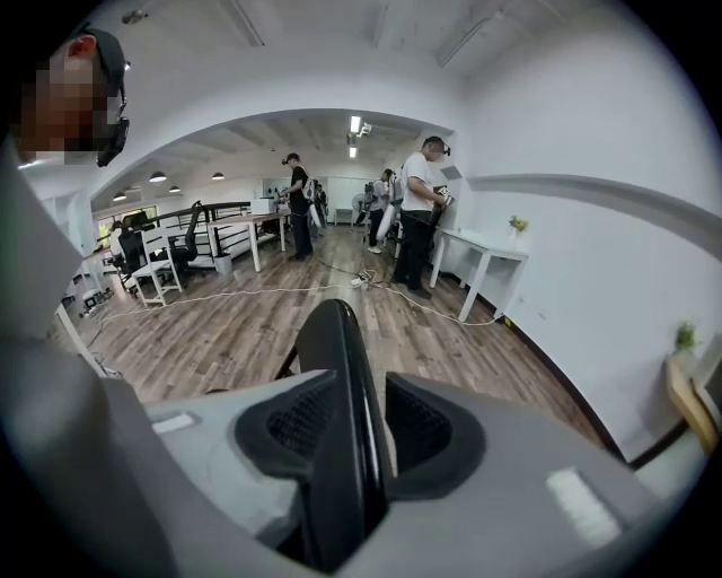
| the surface at column 243, row 306 camera range | 5.0ft |
| depth to the surface at column 454, row 270 | 7.5ft |
| the surface at column 401, row 368 z distance from camera | 3.4ft |
| nearer the camera, the surface at column 443, row 378 or the surface at column 334, row 195 | the surface at column 443, row 378 |
| estimated depth of the surface at column 445, row 360 | 3.5ft |
| the surface at column 495, row 268 → the surface at column 401, row 368 length | 5.1ft |
